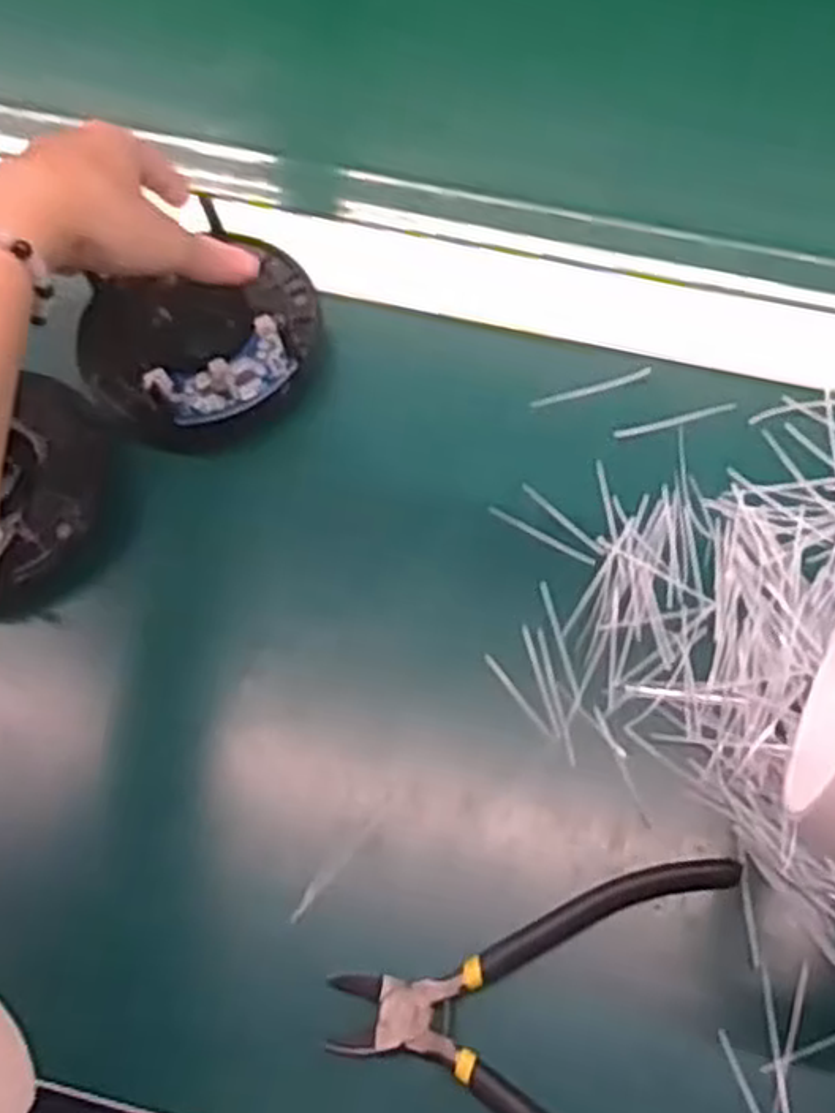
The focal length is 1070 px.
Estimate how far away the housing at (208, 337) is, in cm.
45.9
